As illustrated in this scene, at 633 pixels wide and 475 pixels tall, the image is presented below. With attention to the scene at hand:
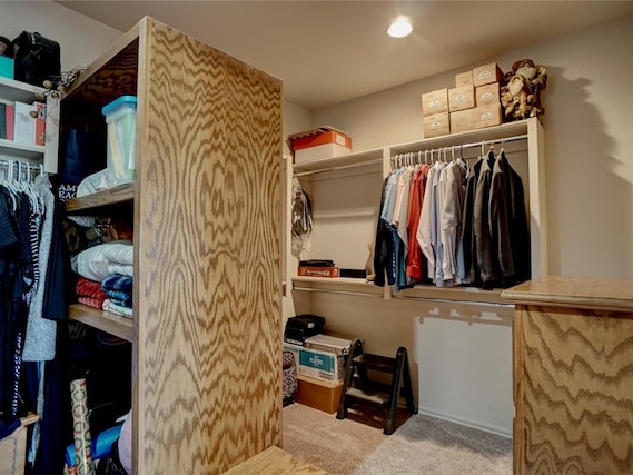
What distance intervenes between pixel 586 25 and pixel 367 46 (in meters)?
1.33

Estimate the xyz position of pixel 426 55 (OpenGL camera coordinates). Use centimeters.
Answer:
(77, 127, -250)

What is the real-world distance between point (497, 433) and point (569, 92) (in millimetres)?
2289

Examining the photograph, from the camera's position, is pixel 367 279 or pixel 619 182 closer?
pixel 619 182

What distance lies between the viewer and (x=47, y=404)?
1.64m

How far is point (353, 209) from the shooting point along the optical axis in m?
3.22

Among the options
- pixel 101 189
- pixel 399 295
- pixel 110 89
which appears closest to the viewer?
pixel 101 189

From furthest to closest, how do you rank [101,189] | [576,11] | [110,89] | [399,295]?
1. [399,295]
2. [576,11]
3. [110,89]
4. [101,189]

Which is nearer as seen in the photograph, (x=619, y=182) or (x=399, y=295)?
(x=619, y=182)

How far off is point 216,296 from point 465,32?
2.20 meters

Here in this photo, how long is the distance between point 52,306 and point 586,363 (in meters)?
1.87

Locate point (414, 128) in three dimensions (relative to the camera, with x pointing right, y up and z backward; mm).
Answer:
(795, 884, -2912)

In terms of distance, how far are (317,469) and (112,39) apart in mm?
2551

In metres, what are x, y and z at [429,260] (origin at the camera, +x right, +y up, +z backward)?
(0.73, -0.15, -2.29)

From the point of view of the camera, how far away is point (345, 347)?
114 inches

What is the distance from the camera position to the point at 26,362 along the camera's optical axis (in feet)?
5.29

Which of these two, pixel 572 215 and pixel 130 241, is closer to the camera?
pixel 130 241

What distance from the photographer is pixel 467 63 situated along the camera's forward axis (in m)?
2.61

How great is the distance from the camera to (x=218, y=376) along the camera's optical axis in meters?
1.22

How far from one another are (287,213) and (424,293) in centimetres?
128

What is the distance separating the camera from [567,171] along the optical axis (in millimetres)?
2255

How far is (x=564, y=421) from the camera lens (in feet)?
2.76

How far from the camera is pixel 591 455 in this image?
81 centimetres
